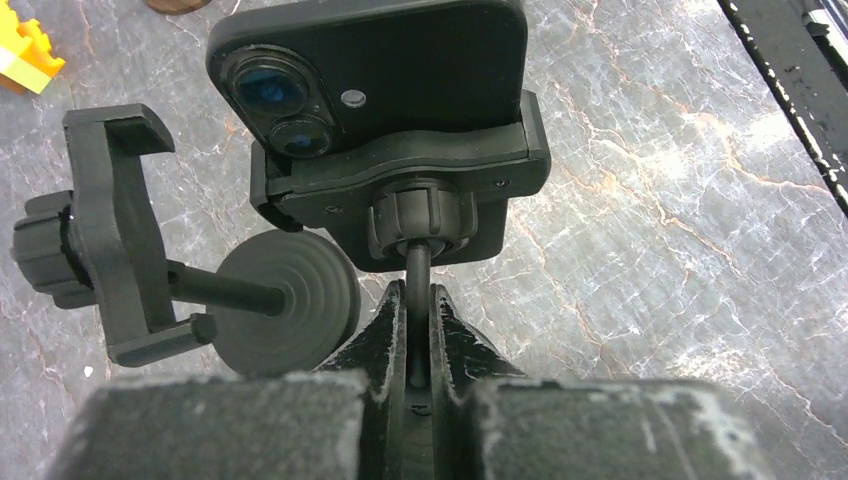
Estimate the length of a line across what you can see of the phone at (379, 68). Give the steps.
Real span ≈ 6.5 cm
Opposite edges: (221, 94), (526, 44)
Span in the image = √((526 - 221)² + (94 - 44)²) = 309 px
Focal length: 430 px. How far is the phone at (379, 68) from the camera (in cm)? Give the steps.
Distance = focal length × real span / span in the image = 430 × 6.5 / 309 = 9.0 cm
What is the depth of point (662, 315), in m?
0.288
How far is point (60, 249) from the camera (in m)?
0.118
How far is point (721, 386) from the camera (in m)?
0.274
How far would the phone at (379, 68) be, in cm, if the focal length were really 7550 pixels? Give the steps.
Distance = focal length × real span / span in the image = 7550 × 6.5 / 309 = 158.8 cm
